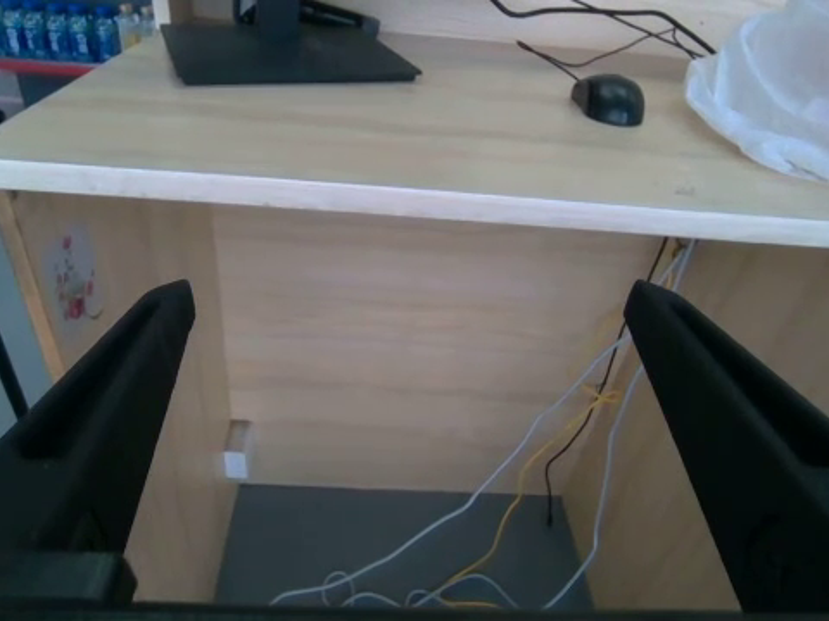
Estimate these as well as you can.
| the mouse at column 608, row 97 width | 5.8 centimeters. |
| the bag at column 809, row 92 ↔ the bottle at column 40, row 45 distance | 197.0 centimeters. |
